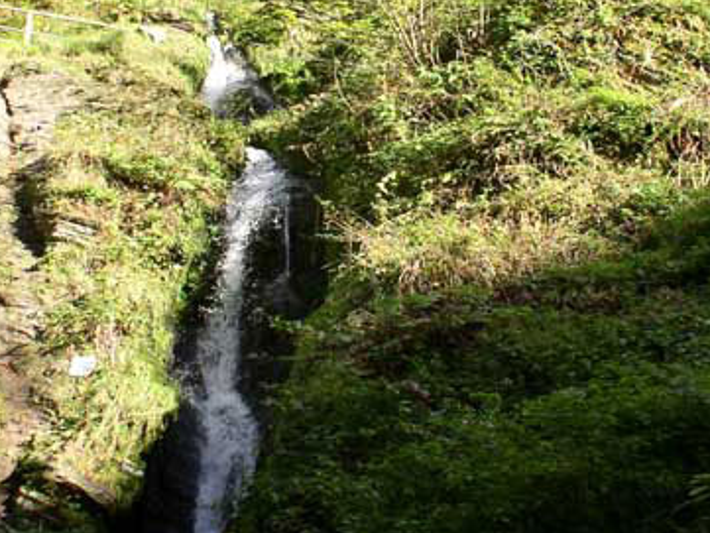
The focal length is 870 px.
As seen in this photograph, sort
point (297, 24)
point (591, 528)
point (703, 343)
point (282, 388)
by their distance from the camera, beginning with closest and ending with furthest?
point (591, 528), point (703, 343), point (282, 388), point (297, 24)

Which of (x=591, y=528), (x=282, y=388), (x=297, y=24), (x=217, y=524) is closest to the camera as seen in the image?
(x=591, y=528)

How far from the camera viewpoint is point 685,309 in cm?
678

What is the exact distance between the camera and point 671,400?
4675mm

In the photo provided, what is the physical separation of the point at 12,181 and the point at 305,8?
16.3ft

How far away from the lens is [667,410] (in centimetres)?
460

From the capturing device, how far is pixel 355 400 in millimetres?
6543

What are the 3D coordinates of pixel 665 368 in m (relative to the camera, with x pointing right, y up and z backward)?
(1.85, -0.60, -5.50)

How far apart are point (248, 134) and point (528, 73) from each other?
214 inches

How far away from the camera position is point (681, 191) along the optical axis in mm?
8431

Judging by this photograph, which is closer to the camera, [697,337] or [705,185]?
[697,337]

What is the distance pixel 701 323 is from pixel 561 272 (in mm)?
1408

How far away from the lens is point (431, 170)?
959cm

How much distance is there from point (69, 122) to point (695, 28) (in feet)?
27.3

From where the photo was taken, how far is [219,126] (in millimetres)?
13573

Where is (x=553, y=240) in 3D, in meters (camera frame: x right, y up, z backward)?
(1.78, 0.24, -8.12)

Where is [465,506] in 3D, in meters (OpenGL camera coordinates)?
(0.52, -1.16, -4.41)

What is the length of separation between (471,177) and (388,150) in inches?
43.1

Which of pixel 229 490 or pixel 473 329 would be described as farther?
pixel 229 490

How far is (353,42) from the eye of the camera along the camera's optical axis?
11.6 meters

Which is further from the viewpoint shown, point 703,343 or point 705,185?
point 705,185

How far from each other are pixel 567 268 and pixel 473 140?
217 cm

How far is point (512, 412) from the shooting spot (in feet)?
18.9
